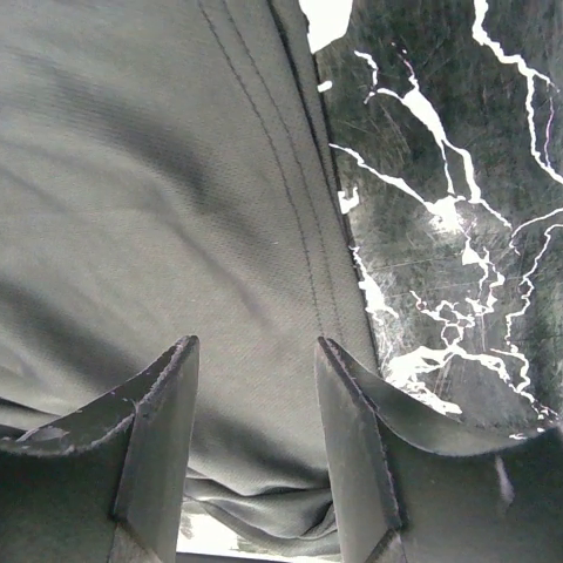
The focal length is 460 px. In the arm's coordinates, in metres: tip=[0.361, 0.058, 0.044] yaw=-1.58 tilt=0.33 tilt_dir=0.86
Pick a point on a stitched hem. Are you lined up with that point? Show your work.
Stitched hem: at (310, 211)
Going straight down, the gripper lands at: (279, 280)
Error right in the picture ≈ 0.010 m
Error up in the picture ≈ 0.031 m
Picture right, in the arm's axes = (cos(yaw), sin(yaw)) = (cos(-1.58), sin(-1.58)) = (-0.009, -1.000)
Picture up, in the arm's axes = (-sin(yaw), cos(yaw)) = (1.000, -0.009)
Move = error right · picture right + error up · picture up = 0.010 · (-0.009, -1.000) + 0.031 · (1.000, -0.009) = (0.031, -0.010) m
New position = tip + move = (0.361, 0.058) + (0.031, -0.010) = (0.392, 0.048) m
Length of the move = √(0.031² + (-0.010)²) = 0.033 m
Lined up (within 0.02 m)? 0.033 ≥ 0.02, so no
